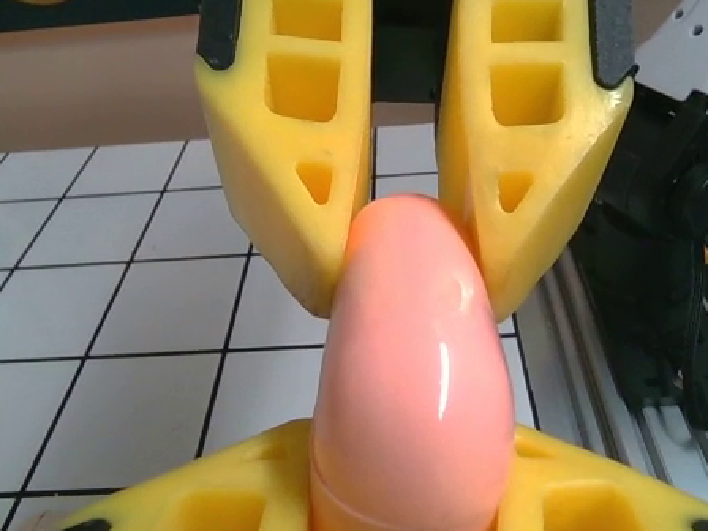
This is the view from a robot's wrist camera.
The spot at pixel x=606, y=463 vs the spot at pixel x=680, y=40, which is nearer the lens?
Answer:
the spot at pixel x=606, y=463
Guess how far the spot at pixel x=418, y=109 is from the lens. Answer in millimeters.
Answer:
approximately 707 millimetres
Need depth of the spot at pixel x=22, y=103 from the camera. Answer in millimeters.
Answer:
approximately 717 millimetres
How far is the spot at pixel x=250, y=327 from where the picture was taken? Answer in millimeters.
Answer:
approximately 452 millimetres
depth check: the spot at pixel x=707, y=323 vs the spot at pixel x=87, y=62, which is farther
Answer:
the spot at pixel x=87, y=62
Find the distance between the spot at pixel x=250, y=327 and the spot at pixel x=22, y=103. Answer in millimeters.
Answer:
approximately 464 millimetres
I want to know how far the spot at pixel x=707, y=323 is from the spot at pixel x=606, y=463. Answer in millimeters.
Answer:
approximately 378 millimetres
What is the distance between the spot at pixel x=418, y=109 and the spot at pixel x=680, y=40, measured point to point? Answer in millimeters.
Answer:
approximately 399 millimetres
